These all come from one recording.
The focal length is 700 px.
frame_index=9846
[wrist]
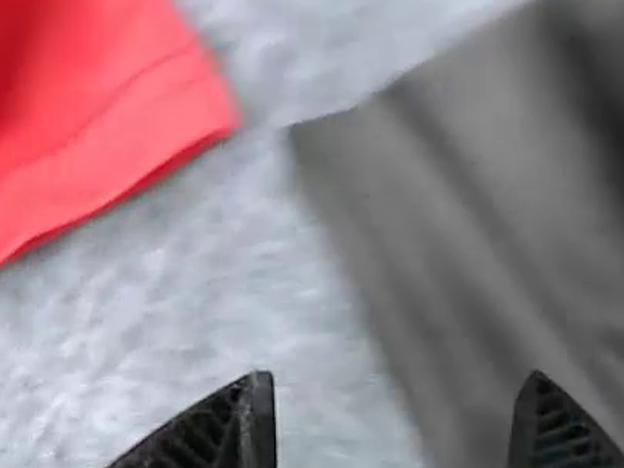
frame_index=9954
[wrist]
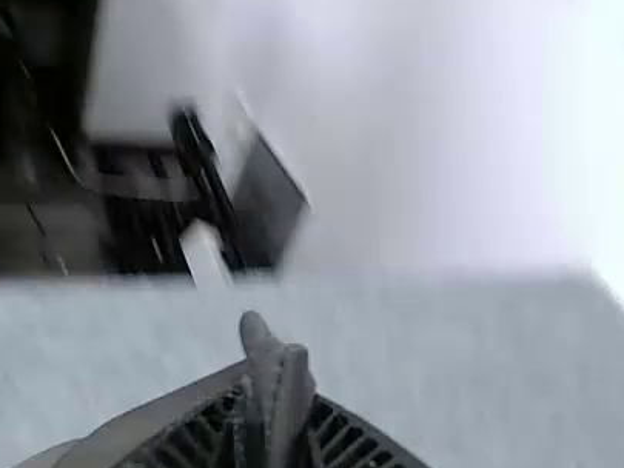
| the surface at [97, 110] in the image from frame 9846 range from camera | 138 mm |
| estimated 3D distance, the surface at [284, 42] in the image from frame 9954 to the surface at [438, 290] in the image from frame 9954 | 620 mm |
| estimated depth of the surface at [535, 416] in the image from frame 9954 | 551 mm |
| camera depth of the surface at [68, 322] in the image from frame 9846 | 148 mm |
